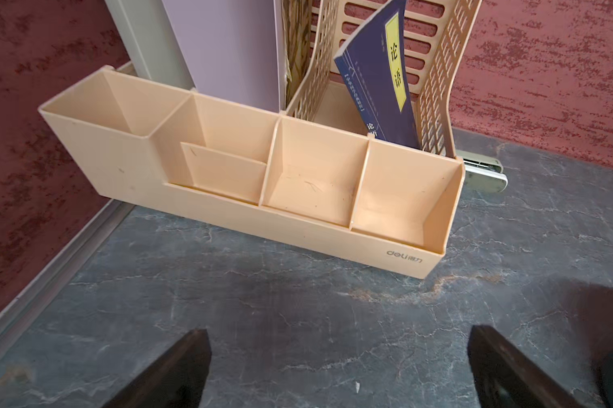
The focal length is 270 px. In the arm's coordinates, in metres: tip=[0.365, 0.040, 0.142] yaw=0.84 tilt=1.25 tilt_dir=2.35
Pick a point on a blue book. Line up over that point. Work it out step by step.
Blue book: at (371, 56)
Spot straight below the gripper: (307, 407)
Error right in the picture ≈ 0.027 m
Error up in the picture ≈ 0.213 m
Picture right, in the arm's axes = (cos(yaw), sin(yaw)) = (cos(0.84), sin(0.84)) = (0.667, 0.745)
Picture up, in the arm's axes = (-sin(yaw), cos(yaw)) = (-0.745, 0.667)
Move = error right * picture right + error up * picture up = 0.027 * (0.667, 0.745) + 0.213 * (-0.745, 0.667) = (-0.141, 0.162) m
Goal = tip + move = (0.365, 0.040) + (-0.141, 0.162) = (0.224, 0.202) m
Length of the move = sqrt((-0.141)^2 + 0.162^2) = 0.215 m
Already lined up (within 0.02 m)? 0.215 >= 0.02, so no
